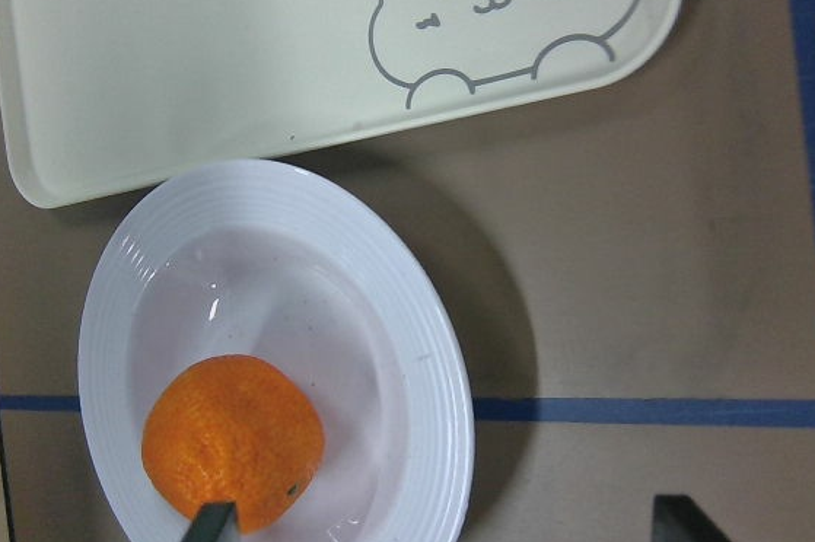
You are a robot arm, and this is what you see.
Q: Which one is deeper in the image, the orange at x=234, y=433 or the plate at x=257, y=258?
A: plate
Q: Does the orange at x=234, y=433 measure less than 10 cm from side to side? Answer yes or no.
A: Yes.
